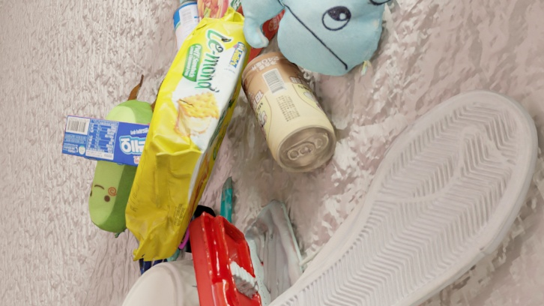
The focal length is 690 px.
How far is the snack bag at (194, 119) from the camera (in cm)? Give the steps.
Endpoints: (230, 8), (141, 260)
Physical size ≈ 26.8 cm
Size in the image = √((230 - 141)² + (260 - 8)²) = 267 px
Distance = focal length · physical size / size in the image = 690 · 26.8 / 267 = 69.3 cm
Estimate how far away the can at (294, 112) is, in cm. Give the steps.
Endpoints: (259, 55), (316, 169)
Physical size ≈ 11.8 cm
Size in the image = √((316 - 259)² + (169 - 55)²) = 127 px
Distance = focal length · physical size / size in the image = 690 · 11.8 / 127 = 64.1 cm
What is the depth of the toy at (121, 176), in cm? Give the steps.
Endpoints: (141, 76), (105, 231)
Physical size ≈ 22.9 cm
Size in the image = √((141 - 105)² + (231 - 76)²) = 159 px
Distance = focal length · physical size / size in the image = 690 · 22.9 / 159 = 99.4 cm
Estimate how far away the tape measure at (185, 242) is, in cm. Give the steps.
Endpoints: (209, 206), (188, 251)
Physical size ≈ 5.7 cm
Size in the image = √((209 - 188)² + (251 - 206)²) = 50 px
Distance = focal length · physical size / size in the image = 690 · 5.7 / 50 = 78.7 cm
